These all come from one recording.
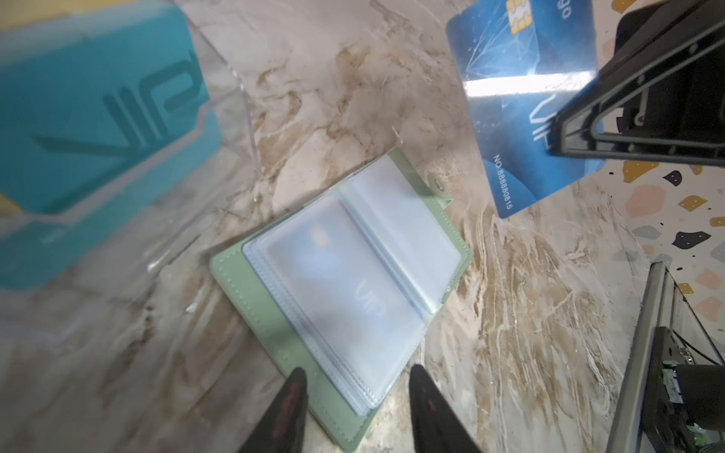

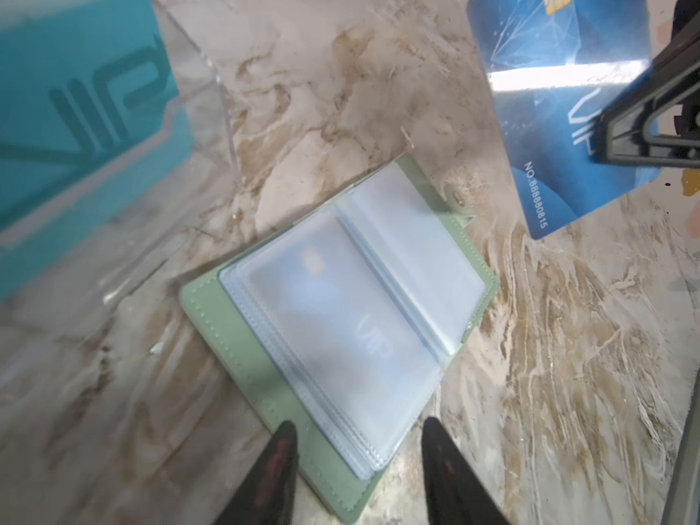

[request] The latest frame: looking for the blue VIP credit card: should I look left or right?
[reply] Right.
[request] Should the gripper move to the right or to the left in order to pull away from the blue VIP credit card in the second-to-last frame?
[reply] Left.
